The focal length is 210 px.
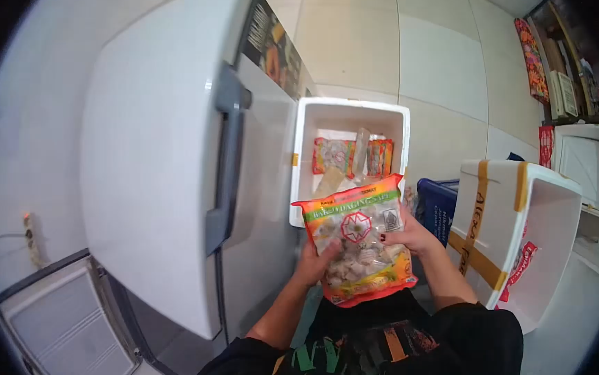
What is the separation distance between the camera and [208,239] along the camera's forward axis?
0.344 m

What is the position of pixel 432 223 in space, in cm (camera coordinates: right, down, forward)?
(61.5, 15.9, 83.1)

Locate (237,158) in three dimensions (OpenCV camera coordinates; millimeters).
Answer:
(-99, -47, 329)

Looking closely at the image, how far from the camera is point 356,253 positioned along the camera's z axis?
337 millimetres

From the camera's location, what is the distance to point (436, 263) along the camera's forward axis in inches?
11.99

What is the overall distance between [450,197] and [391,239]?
58.9 centimetres

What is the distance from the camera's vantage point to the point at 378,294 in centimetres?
33.0

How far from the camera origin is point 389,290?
12.79 inches

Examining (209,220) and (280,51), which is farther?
(280,51)

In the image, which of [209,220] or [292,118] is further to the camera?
[292,118]

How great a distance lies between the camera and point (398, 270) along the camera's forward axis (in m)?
0.316

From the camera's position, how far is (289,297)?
1.100 ft

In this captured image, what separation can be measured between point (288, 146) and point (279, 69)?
0.322 m

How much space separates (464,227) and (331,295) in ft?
1.482

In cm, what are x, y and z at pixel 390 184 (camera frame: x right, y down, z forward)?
(14.6, -0.6, 32.0)

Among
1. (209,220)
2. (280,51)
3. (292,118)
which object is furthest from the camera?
(292,118)

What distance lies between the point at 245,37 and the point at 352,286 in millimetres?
514

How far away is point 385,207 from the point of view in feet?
1.047

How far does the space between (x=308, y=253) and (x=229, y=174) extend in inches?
7.49

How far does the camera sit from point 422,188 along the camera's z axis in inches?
38.38

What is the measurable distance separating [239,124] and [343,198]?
202 mm

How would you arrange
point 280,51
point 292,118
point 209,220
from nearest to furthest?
point 209,220
point 280,51
point 292,118
